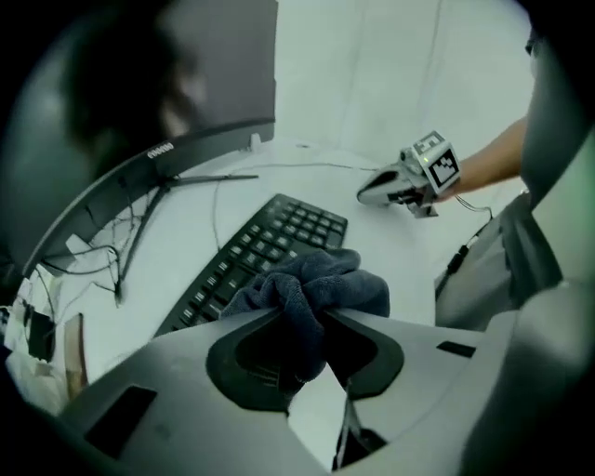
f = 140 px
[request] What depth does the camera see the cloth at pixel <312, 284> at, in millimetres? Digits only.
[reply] 105
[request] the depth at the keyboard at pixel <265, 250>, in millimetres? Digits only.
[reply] 163
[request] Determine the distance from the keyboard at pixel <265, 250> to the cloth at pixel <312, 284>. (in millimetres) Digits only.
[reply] 80
